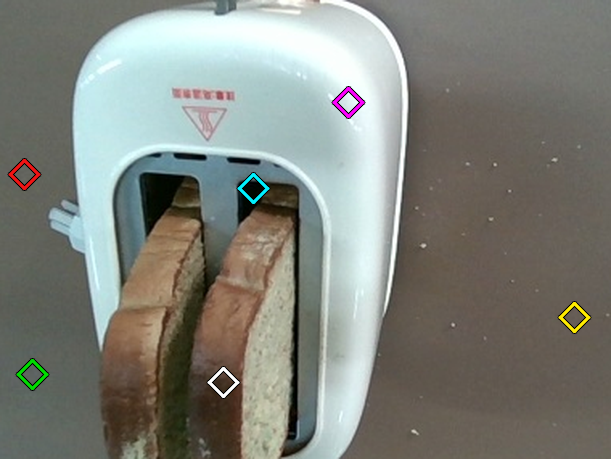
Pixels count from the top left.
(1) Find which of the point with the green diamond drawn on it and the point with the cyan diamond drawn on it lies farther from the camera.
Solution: point with the green diamond drawn on it
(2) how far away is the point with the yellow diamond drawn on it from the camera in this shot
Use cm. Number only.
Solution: 41.7
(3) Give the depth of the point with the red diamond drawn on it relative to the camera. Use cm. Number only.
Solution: 45.9
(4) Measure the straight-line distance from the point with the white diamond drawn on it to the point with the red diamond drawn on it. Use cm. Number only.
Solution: 31.6
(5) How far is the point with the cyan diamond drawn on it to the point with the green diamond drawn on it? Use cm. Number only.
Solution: 36.1
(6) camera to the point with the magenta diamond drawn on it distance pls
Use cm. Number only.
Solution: 23.6
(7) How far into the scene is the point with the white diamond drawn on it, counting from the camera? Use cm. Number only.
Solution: 20.9
